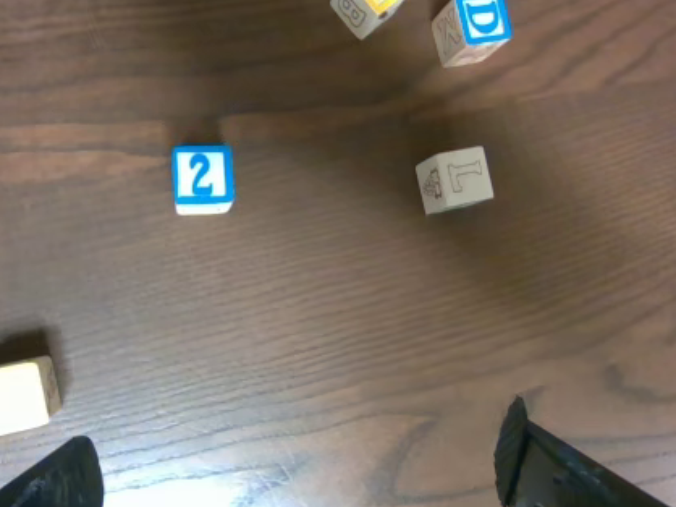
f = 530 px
**Question:** Which side of the frame should the arm head for if it wants to touch the pale block @ 15,394: right or left?
a: left
b: right
**Answer:** a

**Question:** Could the gripper sweep through the whole left half of the photo and hit the pale block @ 15,394?
a: yes
b: no
**Answer:** a

**Question:** If someone blew on the cube @ 202,164 from the side facing away from the middle of the photo, which way would it drift in the image, left or right?
a: right
b: left
**Answer:** a

